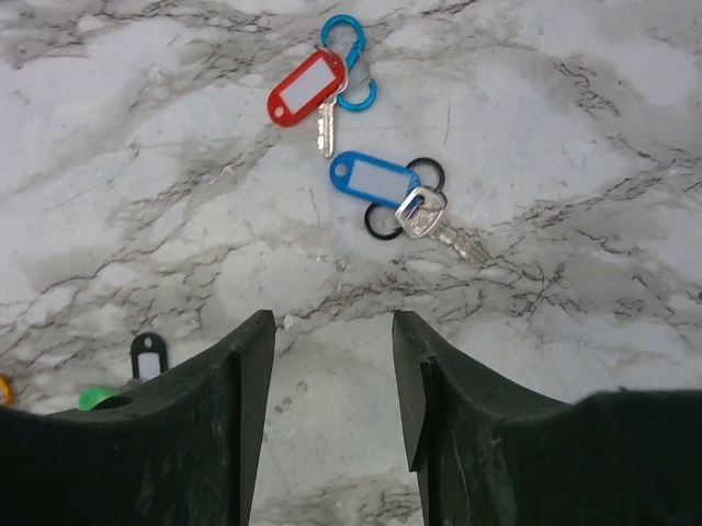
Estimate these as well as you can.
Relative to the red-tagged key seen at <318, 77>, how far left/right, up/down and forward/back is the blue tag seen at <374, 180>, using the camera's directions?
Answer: 2.9 cm right, then 5.6 cm down, then 0.6 cm back
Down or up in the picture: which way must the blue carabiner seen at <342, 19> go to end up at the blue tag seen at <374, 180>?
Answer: down
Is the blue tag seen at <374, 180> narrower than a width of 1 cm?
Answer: no
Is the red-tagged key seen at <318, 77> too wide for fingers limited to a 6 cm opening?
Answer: no
